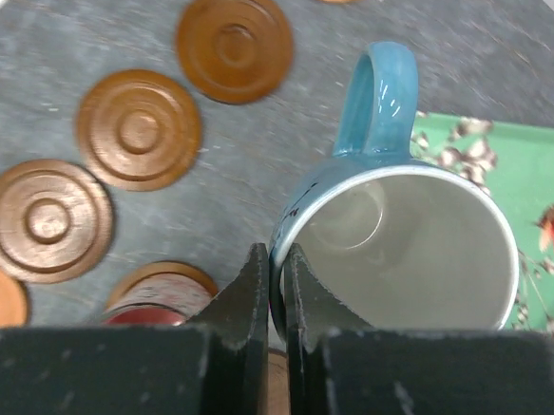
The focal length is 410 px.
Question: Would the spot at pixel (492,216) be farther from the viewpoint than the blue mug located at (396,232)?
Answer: No

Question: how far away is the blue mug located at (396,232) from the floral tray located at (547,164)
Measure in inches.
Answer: 13.1 inches

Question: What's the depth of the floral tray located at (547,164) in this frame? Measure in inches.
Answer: 16.8 inches

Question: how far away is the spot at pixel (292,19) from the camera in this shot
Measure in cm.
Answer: 39.3 centimeters

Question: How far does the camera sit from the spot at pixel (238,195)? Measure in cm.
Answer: 39.0 centimeters

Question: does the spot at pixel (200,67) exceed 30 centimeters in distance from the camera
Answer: Yes

